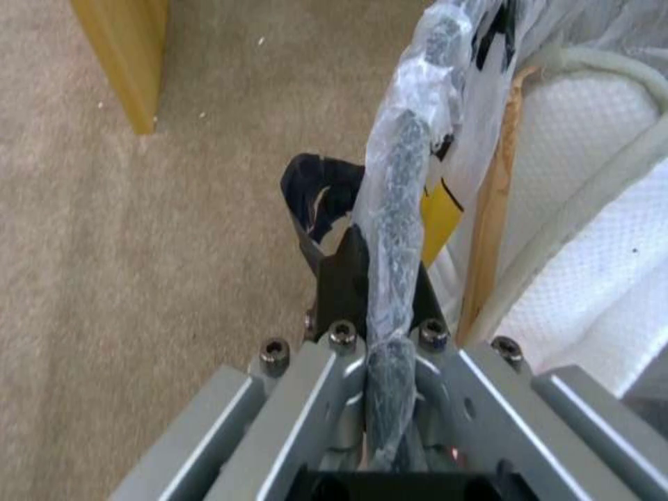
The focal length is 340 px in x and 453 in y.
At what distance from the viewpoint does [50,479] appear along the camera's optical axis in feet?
1.21

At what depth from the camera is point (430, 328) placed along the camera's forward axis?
100 mm

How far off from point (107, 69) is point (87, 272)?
0.20 m

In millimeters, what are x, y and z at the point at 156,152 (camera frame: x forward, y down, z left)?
(515, -114, 268)

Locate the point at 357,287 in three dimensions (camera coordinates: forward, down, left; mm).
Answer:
(114, 9, -8)

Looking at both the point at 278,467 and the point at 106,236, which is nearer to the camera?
the point at 278,467

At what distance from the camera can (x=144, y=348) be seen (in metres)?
0.42

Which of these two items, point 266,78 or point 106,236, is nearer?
point 106,236

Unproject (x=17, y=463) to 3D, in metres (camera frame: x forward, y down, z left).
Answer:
(0.372, 0.175, 0.348)

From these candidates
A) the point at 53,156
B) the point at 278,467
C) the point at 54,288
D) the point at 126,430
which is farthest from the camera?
the point at 53,156

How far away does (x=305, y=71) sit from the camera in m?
0.59

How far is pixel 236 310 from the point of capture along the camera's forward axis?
1.460 feet

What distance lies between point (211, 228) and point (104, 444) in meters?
0.23

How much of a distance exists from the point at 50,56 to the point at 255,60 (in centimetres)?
34.2

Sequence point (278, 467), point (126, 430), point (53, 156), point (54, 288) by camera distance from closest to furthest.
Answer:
point (278, 467)
point (126, 430)
point (54, 288)
point (53, 156)

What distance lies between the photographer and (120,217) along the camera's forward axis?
1.559ft

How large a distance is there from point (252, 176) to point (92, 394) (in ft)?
0.96

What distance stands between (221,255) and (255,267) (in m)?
0.05

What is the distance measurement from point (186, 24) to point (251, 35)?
4.78 inches

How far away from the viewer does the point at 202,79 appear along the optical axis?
1.862 feet

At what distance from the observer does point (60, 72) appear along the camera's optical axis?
21.85 inches

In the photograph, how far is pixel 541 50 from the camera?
0.504ft
